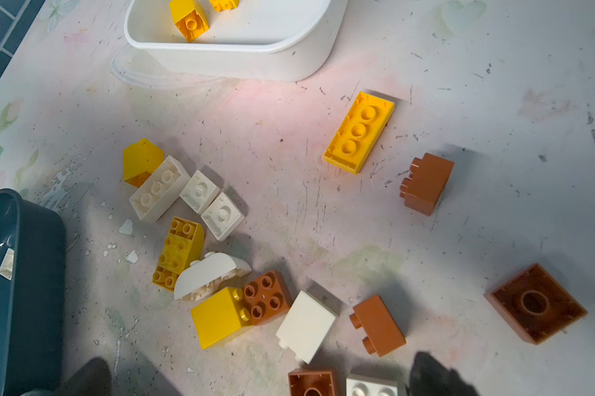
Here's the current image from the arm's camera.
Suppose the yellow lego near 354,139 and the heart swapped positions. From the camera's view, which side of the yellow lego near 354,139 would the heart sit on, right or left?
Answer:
left
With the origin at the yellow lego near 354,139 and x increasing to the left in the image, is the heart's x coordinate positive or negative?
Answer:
negative
